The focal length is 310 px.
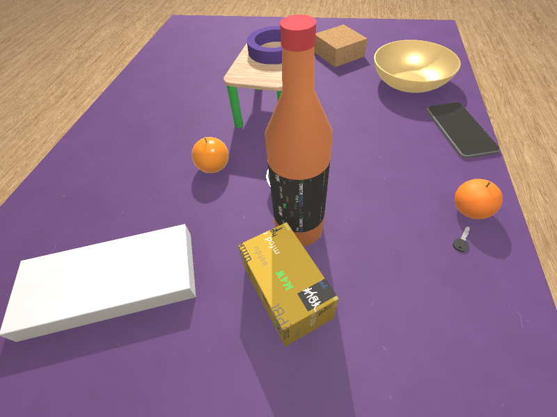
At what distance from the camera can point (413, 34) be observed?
0.862 meters

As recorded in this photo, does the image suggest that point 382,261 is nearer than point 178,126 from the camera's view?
Yes

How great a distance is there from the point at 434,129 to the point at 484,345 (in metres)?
0.407

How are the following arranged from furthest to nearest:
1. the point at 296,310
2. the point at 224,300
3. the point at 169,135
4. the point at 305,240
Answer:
the point at 169,135 > the point at 305,240 > the point at 224,300 > the point at 296,310

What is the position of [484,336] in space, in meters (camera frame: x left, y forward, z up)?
(-0.252, 0.384, -0.157)

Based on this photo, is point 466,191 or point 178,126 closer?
point 466,191

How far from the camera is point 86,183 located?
582 millimetres

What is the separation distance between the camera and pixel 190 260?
0.452 m

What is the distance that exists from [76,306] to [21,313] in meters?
0.070

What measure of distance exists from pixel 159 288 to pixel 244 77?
1.285ft

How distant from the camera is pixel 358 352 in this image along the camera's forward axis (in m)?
0.381

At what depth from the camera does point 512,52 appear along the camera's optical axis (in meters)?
2.232

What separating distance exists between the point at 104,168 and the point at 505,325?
0.690 metres

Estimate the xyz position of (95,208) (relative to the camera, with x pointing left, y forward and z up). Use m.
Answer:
(0.317, 0.542, -0.001)

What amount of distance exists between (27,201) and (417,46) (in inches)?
34.55

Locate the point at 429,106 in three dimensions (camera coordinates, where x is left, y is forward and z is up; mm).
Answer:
(-315, 651, 212)

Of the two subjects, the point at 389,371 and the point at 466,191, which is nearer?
the point at 389,371

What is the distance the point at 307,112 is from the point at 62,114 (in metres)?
2.347

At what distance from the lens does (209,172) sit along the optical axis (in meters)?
0.556

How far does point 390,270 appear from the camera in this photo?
444 millimetres

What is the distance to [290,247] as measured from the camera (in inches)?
15.56

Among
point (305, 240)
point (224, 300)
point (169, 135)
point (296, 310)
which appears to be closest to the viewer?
point (296, 310)

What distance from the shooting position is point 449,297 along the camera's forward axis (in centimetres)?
41.5
